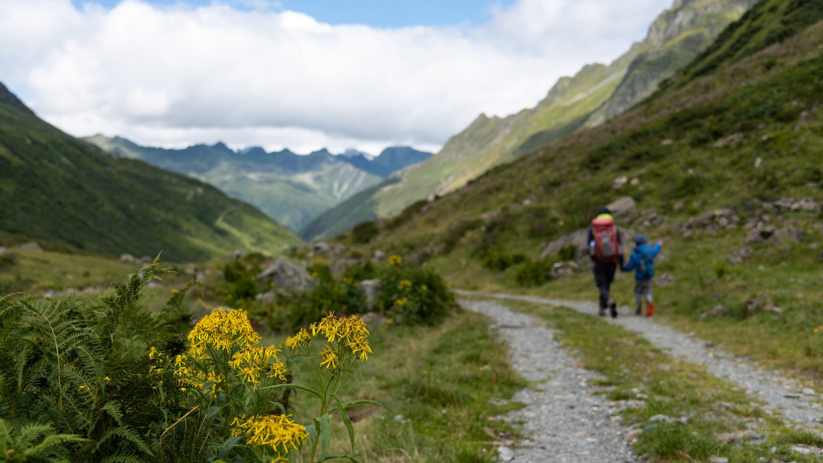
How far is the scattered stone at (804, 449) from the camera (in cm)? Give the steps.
Endpoints: (790, 447), (822, 452)
True size ≈ 30.5 cm
Size in pixels = √((822 - 790)² + (452 - 447)²) = 32 px
Focal length ≈ 450 px
Depth = focal length × true size / size in pixels = 450 × 30.5 / 32 = 428.9 cm
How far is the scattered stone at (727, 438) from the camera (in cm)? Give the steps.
Endpoints: (715, 439), (743, 436)
True size ≈ 28.7 cm
Size in pixels = √((743 - 715)² + (439 - 436)²) = 28 px
Depth = focal length × true size / size in pixels = 450 × 28.7 / 28 = 461.2 cm
